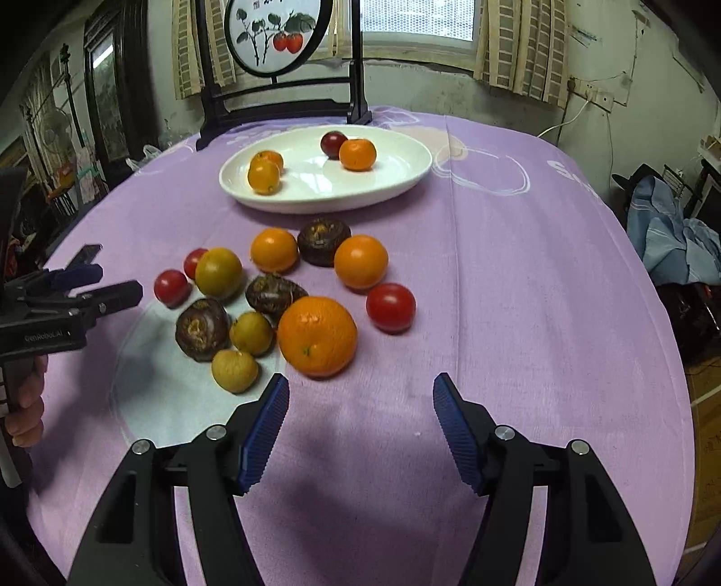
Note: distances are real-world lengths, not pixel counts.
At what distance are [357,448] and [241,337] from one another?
0.090 m

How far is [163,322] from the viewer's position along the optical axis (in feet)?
0.596

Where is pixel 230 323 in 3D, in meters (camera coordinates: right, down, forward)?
(-0.094, 0.012, 0.182)

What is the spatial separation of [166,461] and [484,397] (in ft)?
0.514

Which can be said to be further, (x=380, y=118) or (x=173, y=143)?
(x=173, y=143)

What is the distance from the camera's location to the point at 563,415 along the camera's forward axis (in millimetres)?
128

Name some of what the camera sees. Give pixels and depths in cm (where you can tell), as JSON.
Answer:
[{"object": "yellow-green citrus", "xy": [218, 272], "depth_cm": 17.5}, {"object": "white plate", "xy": [405, 176]}, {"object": "round painted panel", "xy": [275, 27]}, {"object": "dark plum", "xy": [332, 143], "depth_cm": 30.7}]

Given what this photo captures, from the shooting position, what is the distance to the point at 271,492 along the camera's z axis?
0.378 ft

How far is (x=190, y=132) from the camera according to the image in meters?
1.078

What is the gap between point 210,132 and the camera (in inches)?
18.28

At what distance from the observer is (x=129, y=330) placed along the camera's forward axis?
17.6cm

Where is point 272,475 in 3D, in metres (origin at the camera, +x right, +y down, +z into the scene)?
(-0.047, 0.089, 0.121)

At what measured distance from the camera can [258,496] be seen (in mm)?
113

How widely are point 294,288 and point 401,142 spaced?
28.7 centimetres

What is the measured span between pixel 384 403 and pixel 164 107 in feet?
5.966

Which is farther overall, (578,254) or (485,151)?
(485,151)

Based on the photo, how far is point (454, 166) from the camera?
1.039ft

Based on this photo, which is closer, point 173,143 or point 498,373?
point 498,373
